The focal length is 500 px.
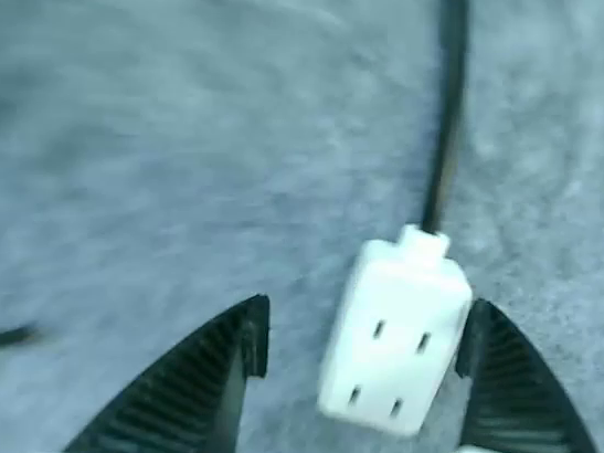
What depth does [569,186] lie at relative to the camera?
0.425 ft

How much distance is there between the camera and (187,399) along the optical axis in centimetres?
9.2

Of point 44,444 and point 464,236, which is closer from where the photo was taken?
point 464,236

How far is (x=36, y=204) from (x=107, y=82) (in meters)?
0.045

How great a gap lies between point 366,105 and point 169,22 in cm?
5.2

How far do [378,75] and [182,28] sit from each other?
1.93 inches

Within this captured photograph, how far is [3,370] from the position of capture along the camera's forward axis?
0.175 m

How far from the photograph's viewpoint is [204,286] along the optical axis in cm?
15.3

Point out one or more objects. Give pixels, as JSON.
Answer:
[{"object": "black cable", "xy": [449, 87]}]

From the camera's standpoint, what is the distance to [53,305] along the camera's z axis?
161 mm

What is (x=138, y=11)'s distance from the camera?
0.121 m

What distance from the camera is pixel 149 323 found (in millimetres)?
160

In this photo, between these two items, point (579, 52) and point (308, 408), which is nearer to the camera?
point (579, 52)

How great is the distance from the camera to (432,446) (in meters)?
0.170

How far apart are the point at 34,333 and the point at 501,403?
14.6cm

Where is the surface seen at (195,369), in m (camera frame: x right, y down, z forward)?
(-0.021, 0.028, 0.100)

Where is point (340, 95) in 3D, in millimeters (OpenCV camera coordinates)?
(10, -33, 125)
